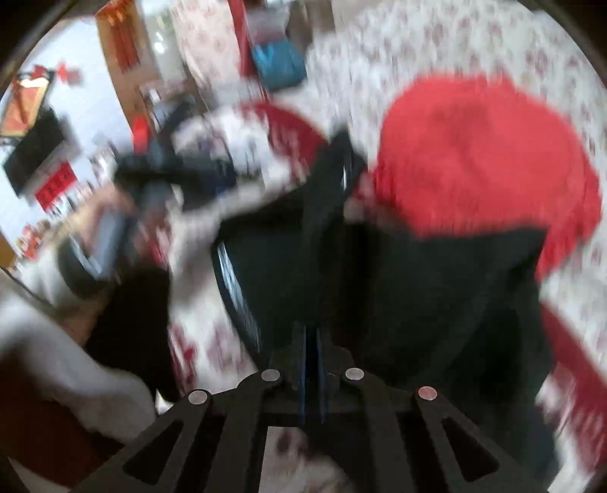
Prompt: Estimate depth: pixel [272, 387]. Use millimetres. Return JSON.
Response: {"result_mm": 72}

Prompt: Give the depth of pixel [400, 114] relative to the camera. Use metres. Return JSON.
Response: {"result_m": 0.313}

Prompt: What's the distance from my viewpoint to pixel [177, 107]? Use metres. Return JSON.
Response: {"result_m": 0.175}

